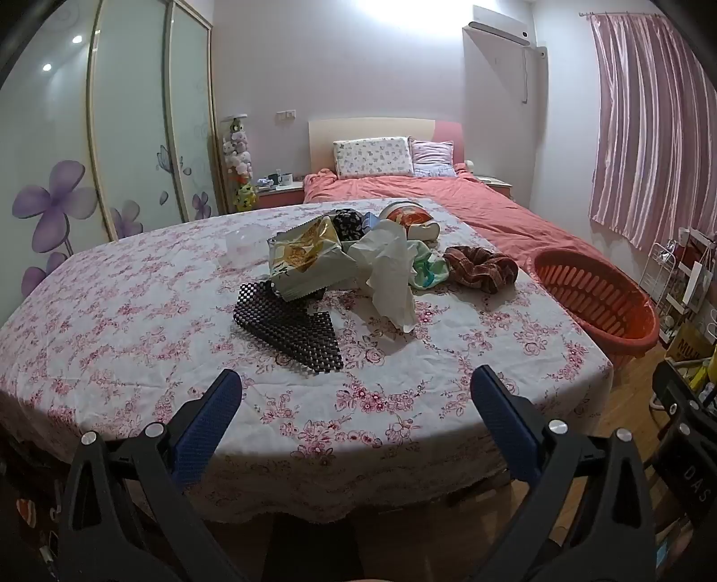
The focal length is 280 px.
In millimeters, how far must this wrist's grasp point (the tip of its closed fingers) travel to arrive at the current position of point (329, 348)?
105

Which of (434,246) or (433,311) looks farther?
(434,246)

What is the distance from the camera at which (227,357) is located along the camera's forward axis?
8.81 inches

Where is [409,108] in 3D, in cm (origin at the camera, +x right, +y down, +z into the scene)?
(48.6, -172.5, 215.3)

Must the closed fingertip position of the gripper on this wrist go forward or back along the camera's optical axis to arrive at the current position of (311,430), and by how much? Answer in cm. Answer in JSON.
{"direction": "forward", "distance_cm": 3.8}

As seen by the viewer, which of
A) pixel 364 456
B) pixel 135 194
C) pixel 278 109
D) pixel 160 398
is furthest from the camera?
pixel 278 109

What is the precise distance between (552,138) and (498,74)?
3.041 ft

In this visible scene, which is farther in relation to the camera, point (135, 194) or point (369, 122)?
point (369, 122)

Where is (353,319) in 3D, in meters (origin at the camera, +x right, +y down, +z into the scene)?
(-0.004, 0.027, 0.267)

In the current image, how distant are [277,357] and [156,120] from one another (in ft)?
6.010

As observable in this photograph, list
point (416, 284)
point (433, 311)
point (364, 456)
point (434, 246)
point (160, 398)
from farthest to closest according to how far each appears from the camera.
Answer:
point (434, 246) → point (416, 284) → point (433, 311) → point (160, 398) → point (364, 456)

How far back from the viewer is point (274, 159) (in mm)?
2259

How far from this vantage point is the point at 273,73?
1.814 metres

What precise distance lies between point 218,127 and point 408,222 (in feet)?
8.034

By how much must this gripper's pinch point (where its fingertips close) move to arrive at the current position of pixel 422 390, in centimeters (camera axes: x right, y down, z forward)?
(4.9, 3.9, 6.3)

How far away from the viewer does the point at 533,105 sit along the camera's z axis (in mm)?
2151

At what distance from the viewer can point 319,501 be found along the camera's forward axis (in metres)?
0.172

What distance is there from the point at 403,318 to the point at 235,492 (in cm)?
20.6

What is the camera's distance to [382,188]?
1.851 meters

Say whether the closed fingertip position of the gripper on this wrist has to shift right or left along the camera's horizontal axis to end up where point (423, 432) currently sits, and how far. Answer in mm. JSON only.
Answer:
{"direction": "right", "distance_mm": 44}

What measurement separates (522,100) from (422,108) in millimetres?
1301

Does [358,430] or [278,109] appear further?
[278,109]

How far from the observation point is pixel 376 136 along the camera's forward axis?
220.0 cm

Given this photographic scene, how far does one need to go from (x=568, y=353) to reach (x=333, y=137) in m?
2.451

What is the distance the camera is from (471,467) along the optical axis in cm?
18.5

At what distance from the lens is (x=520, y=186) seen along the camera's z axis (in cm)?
268.3

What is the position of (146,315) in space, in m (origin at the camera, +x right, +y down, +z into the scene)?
(-0.266, 0.030, 0.274)
